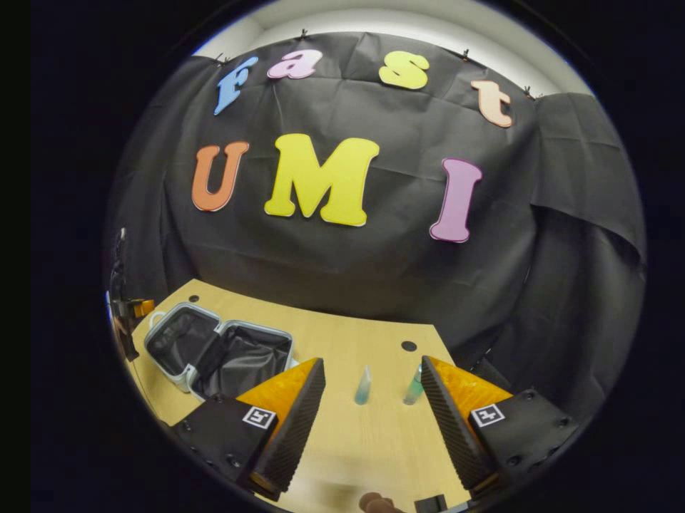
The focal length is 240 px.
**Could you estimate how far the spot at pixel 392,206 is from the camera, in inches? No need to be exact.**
29 in.

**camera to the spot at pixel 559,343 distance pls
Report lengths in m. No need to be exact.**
About 0.57 m from the camera.

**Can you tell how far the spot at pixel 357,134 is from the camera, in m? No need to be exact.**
It's roughly 0.69 m from the lens.

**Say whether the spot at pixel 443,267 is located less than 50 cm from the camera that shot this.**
no

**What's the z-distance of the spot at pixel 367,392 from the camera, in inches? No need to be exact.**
Around 18 in.

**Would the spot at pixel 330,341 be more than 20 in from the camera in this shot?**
yes

